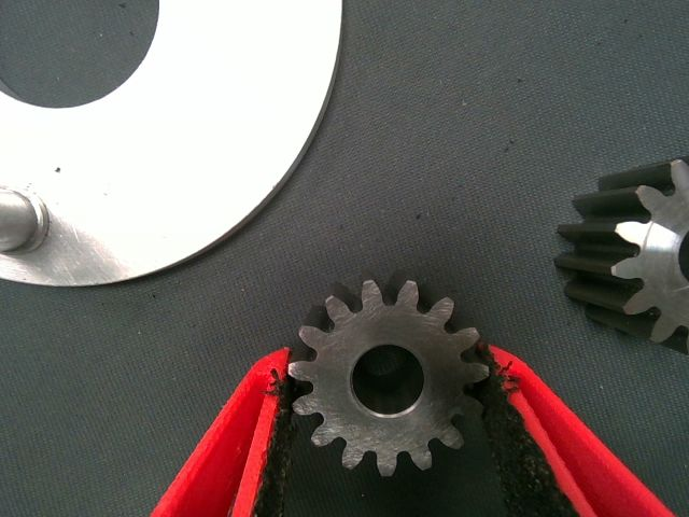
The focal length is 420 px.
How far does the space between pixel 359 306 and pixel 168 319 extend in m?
0.052

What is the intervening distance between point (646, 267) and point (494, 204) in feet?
0.118

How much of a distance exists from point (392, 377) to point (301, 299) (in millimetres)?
30

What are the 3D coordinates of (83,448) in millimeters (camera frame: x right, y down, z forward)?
(-71, 49, 110)

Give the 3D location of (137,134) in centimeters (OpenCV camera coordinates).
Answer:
(-5.0, -3.1, 9.8)

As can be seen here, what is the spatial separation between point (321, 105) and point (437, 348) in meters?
0.061

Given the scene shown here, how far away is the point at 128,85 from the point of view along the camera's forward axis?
0.097m

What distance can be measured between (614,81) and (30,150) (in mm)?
144

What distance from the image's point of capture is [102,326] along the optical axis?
10.7 centimetres

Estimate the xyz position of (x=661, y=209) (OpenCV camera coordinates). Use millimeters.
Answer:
(61, -11, 80)

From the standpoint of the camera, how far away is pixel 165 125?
98mm

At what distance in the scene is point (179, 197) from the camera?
0.099 metres

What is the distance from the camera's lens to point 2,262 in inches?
3.94

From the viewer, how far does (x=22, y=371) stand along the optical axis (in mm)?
108

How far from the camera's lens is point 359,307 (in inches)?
3.54

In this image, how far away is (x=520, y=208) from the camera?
105 millimetres

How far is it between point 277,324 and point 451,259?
47 millimetres

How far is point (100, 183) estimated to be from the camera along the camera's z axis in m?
0.099
